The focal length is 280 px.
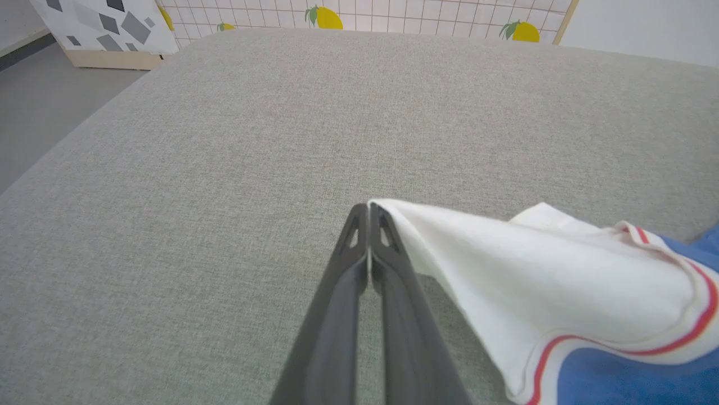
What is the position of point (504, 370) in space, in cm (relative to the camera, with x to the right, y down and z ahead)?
(6.6, 8.0, 12.0)

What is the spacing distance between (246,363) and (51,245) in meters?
0.158

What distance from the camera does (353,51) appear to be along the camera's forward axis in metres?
0.326

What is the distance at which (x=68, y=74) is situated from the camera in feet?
3.653

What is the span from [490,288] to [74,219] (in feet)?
0.850

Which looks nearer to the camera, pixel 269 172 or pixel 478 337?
pixel 478 337

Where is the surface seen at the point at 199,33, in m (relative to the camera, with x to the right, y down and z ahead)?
(-0.545, -0.554, 0.934)

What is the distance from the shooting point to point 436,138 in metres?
0.216

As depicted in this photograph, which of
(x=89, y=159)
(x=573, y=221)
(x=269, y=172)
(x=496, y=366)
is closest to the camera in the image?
(x=496, y=366)

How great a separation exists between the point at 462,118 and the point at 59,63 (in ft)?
6.027

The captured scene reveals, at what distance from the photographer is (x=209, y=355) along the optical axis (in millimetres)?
131

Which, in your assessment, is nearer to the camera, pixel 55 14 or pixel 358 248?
pixel 358 248

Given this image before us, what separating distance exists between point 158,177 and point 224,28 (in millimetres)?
936

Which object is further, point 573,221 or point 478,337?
point 573,221

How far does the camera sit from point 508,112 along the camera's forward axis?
9.19 inches

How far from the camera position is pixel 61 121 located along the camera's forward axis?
2.898ft

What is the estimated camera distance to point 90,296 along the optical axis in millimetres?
147

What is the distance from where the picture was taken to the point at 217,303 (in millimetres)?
145

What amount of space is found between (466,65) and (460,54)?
0.031 m

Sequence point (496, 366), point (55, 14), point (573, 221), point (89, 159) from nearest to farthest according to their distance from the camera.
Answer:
1. point (496, 366)
2. point (573, 221)
3. point (89, 159)
4. point (55, 14)

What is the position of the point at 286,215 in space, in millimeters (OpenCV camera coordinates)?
(-45, 14, 177)

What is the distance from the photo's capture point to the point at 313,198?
18.5 cm

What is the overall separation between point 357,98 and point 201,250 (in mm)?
179
